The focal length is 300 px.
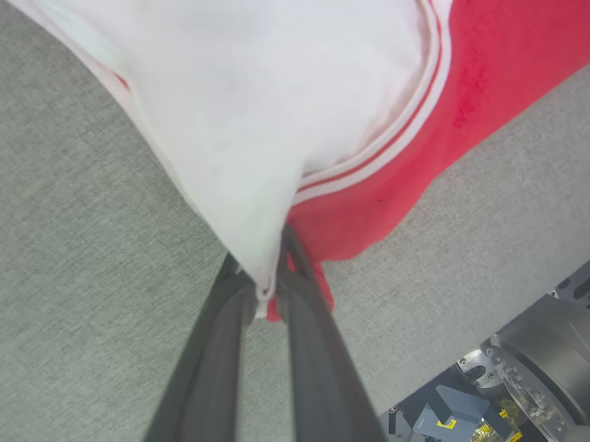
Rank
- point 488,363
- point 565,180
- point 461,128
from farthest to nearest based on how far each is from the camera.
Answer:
1. point 488,363
2. point 565,180
3. point 461,128

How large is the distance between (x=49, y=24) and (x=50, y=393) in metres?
0.160

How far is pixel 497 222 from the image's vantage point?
157 millimetres

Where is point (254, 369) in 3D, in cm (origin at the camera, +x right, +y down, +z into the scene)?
(-2.0, 7.5, 15.3)

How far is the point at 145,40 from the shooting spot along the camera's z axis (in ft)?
0.331

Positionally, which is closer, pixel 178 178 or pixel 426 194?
pixel 178 178

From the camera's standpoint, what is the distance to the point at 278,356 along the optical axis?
0.502 ft

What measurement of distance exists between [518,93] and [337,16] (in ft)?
0.296

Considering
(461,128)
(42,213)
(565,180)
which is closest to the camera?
(42,213)

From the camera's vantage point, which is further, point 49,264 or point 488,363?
point 488,363

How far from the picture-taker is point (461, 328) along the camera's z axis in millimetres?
179

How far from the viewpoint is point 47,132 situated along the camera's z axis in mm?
107

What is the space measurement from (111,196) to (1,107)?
5.1 centimetres

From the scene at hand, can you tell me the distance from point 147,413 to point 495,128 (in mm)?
218

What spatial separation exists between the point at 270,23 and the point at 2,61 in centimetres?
10.0

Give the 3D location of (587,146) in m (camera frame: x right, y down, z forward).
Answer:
(0.154, -0.039, 0.155)

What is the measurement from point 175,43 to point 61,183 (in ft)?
0.231

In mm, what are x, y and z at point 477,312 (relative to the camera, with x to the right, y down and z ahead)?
(106, 53, 177)

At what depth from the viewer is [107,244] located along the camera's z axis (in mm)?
121

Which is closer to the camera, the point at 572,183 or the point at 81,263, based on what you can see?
the point at 81,263

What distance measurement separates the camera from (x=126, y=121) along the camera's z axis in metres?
0.110

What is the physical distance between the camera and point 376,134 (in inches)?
4.86

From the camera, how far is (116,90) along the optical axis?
0.345 feet
